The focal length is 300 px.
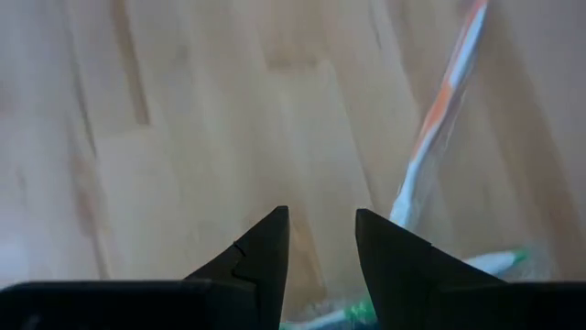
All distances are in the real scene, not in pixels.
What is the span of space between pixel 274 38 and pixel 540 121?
0.608 feet

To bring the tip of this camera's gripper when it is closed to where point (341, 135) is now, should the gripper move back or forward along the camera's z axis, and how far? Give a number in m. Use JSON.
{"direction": "forward", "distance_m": 0.088}

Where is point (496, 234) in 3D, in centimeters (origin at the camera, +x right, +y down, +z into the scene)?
(13.0, 4.3, 19.0)

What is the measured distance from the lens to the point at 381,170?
19.5 cm

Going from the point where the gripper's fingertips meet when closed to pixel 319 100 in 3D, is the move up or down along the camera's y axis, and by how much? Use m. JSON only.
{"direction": "up", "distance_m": 0.064}

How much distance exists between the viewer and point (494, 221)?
0.624 ft

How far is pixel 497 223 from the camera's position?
0.190 m

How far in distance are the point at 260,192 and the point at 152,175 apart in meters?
0.075

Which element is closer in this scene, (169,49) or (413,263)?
(413,263)

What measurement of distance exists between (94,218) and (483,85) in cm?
27.8

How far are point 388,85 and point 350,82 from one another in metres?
0.026

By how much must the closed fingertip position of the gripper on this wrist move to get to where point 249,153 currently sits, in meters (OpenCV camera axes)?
(-0.041, -0.028, 0.090)

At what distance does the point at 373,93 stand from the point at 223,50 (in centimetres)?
10.6

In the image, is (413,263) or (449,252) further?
(449,252)

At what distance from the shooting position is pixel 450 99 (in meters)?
0.195

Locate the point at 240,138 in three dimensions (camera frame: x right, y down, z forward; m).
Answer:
(-0.037, -0.019, 0.200)

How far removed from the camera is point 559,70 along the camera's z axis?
0.636 ft

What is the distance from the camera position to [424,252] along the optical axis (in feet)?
0.232

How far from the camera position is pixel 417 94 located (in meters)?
0.197

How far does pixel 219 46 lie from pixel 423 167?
0.160 meters

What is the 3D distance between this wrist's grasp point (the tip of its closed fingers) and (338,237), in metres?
0.091

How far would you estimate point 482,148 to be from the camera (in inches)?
7.60

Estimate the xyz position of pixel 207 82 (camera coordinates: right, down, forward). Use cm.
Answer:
(-6.1, -5.9, 20.3)

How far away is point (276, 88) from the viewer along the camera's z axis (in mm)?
201
